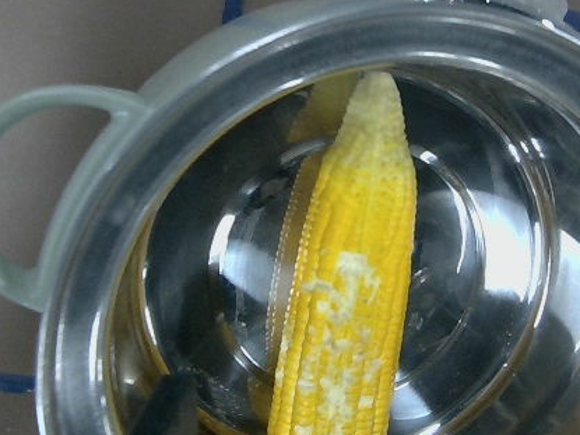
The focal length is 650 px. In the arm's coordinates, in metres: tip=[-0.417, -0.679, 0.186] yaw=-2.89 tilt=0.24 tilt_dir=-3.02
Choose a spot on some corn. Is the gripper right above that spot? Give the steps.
Corn: pixel (341, 337)
Where the gripper would land: (312, 269)
Error right in the image ≈ 0.010 m
Error up in the image ≈ -0.027 m
Image right, in the arm's axes = (cos(yaw), sin(yaw)) = (cos(-2.89), sin(-2.89)) = (-0.969, -0.249)
Image up, in the arm's axes = (-sin(yaw), cos(yaw)) = (0.249, -0.969)
Move = error right * image right + error up * image up = 0.010 * (-0.969, -0.249) + (-0.027) * (0.249, -0.969) = (-0.016, 0.024) m
Goal = tip + move = (-0.417, -0.679) + (-0.016, 0.024) = (-0.433, -0.655) m
Length of the move = sqrt((-0.016)^2 + 0.024^2) = 0.029 m
Lined up (within 0.02 m)? 0.029 >= 0.02, so no
